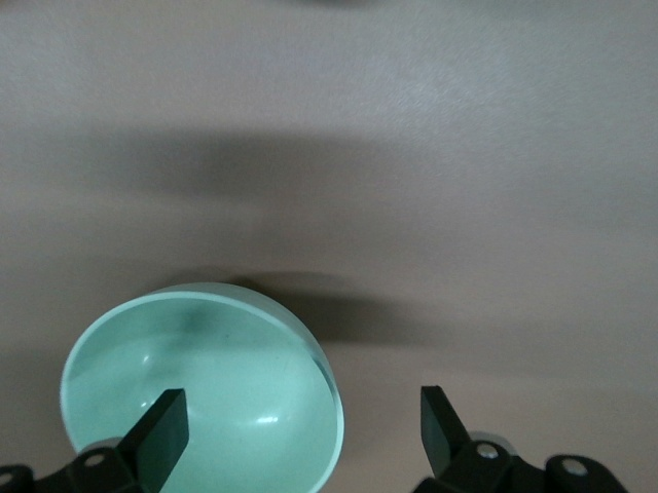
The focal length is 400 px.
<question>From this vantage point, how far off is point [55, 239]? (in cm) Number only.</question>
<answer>21.6</answer>
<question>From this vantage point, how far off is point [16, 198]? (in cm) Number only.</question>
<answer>21.1</answer>
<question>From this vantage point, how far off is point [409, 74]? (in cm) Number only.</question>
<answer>18.5</answer>
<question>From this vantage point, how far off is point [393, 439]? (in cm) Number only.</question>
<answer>24.3</answer>
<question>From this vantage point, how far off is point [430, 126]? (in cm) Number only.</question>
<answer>19.1</answer>
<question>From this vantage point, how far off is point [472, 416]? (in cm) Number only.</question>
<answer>23.6</answer>
